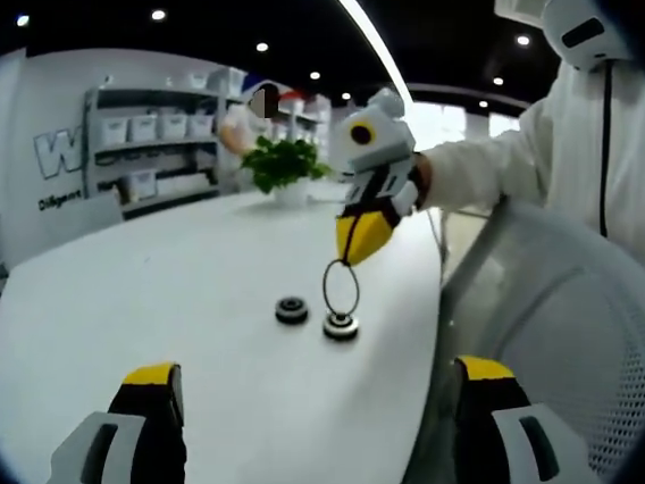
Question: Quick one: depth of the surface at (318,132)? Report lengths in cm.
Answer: 444.3 centimetres

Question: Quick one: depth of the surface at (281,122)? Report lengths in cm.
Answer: 350.7 centimetres

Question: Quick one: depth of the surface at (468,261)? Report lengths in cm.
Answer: 35.1 centimetres

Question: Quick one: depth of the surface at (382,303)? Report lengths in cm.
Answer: 34.0 centimetres

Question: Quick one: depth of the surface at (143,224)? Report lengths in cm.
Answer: 75.4 centimetres

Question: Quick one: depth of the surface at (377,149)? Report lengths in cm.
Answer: 23.6 centimetres

